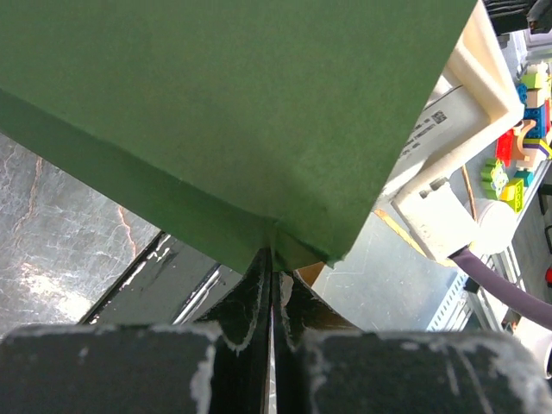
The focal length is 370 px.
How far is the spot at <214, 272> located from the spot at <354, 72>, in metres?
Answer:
Around 0.289 m
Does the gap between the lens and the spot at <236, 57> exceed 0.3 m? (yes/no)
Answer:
No
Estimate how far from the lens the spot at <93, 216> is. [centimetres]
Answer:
Around 28.7 cm
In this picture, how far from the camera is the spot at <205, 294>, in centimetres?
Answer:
Around 35.3 cm
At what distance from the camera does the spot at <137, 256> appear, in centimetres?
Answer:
Around 31.3 cm
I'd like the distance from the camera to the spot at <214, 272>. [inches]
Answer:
Around 14.0 in
